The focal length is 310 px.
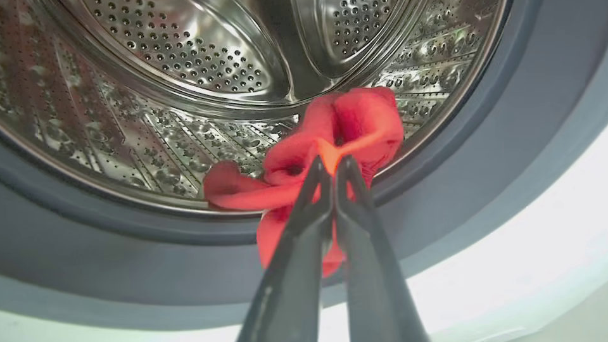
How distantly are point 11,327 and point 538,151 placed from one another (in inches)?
12.25

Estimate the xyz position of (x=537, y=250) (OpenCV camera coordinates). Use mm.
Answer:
(157, 55, 197)

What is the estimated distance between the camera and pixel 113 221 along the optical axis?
0.212 metres

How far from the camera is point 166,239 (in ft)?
0.741

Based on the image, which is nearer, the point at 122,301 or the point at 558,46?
the point at 558,46

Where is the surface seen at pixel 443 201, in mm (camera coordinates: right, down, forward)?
(95, 21, 207)

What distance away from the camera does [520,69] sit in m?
0.168

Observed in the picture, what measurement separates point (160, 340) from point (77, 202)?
0.355 ft

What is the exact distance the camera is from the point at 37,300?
0.164 m

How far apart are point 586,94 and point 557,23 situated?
43 mm

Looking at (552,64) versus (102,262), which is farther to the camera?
(102,262)

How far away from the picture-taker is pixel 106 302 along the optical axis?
0.581ft

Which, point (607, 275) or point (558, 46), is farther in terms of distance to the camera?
point (607, 275)

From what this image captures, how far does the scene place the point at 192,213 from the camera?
254 mm

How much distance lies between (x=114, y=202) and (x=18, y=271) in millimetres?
74

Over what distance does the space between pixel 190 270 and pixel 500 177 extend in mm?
203

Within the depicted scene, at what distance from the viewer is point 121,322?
7.52 inches

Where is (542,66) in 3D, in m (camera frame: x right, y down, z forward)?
(0.130, -0.057, 0.151)

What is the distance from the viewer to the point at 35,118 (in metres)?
0.203

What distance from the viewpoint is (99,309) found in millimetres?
180

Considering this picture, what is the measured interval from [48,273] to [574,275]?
31.4 cm
